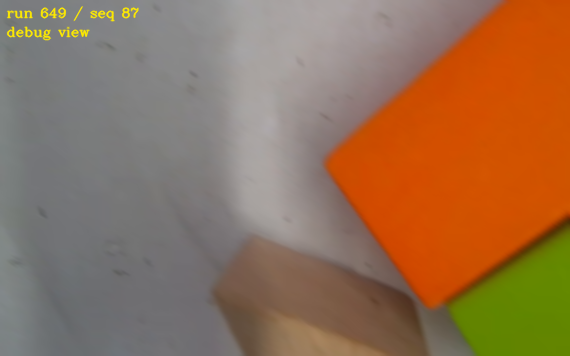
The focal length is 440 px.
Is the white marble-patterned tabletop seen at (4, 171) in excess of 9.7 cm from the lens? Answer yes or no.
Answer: Yes
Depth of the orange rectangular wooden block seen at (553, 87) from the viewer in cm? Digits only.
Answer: 6.0
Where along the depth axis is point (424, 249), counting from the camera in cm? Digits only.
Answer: 6.8
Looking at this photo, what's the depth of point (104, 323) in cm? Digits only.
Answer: 13.0
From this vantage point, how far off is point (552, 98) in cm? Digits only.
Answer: 6.0
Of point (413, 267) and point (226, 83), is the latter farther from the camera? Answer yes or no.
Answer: Yes
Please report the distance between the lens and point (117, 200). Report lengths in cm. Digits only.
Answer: 12.5
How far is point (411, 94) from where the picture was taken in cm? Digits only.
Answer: 6.7
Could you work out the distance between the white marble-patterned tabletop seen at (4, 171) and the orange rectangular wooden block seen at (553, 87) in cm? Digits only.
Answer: 13.8
